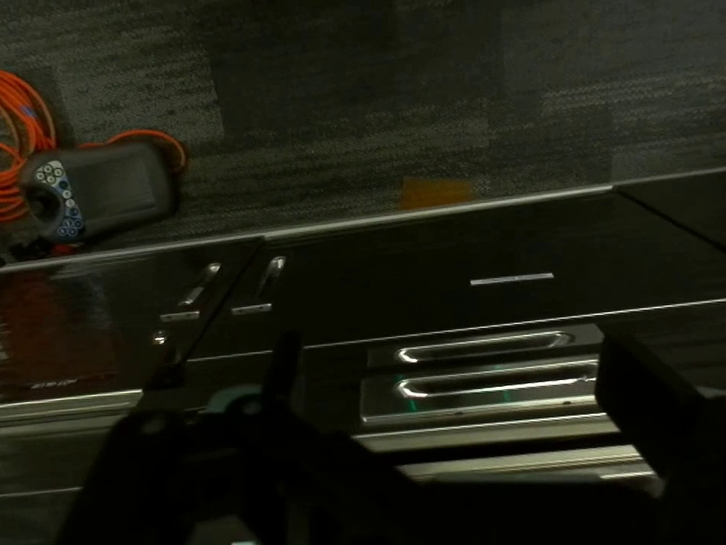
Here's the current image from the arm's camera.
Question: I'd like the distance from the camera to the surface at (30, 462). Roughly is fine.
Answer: 43 centimetres

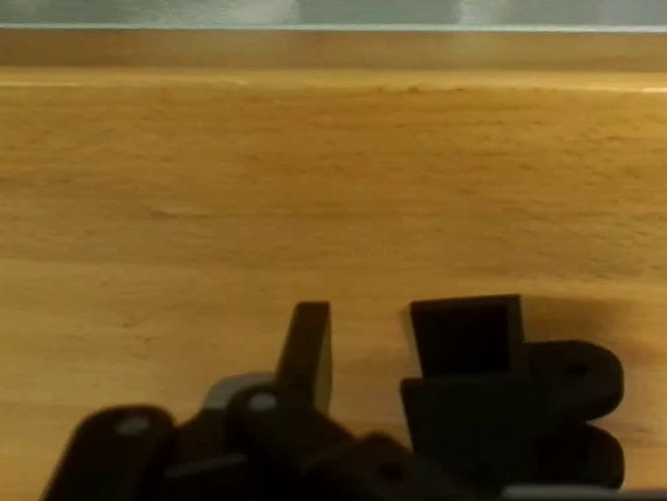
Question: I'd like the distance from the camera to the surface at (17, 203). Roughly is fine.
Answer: 21 centimetres

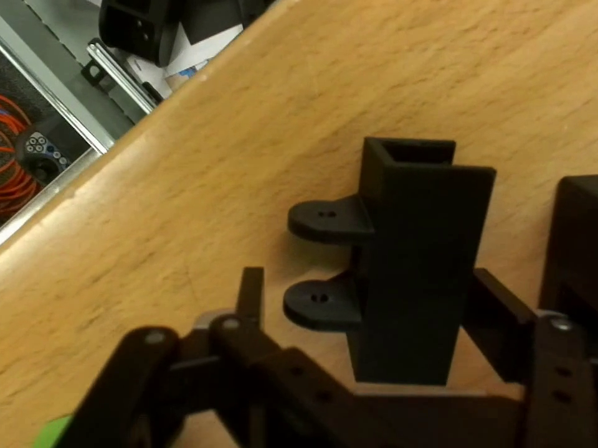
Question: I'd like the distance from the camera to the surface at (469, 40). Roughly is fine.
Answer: 15 centimetres

